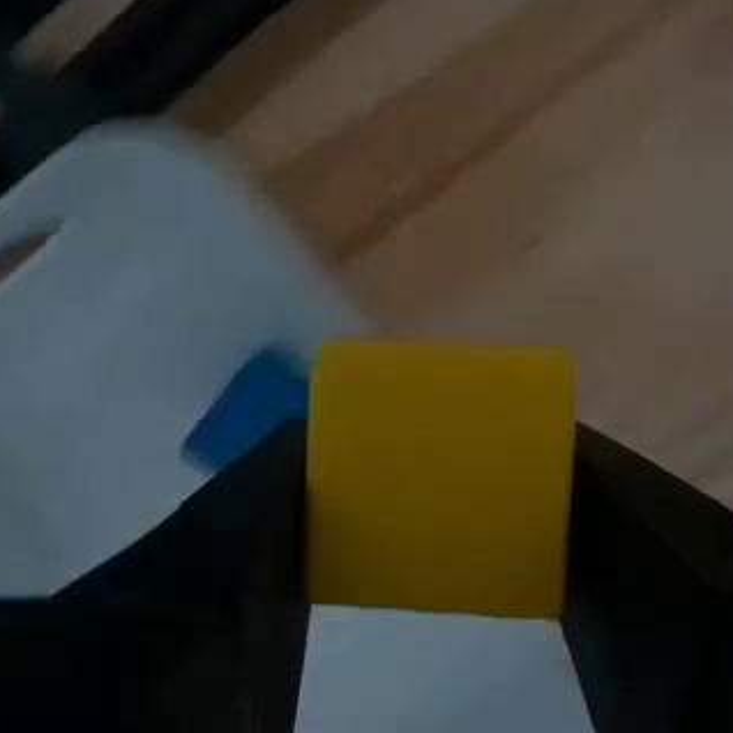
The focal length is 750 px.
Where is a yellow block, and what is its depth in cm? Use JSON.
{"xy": [439, 418], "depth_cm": 7.8}
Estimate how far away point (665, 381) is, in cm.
21.0
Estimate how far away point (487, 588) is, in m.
0.078
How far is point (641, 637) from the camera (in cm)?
7.1
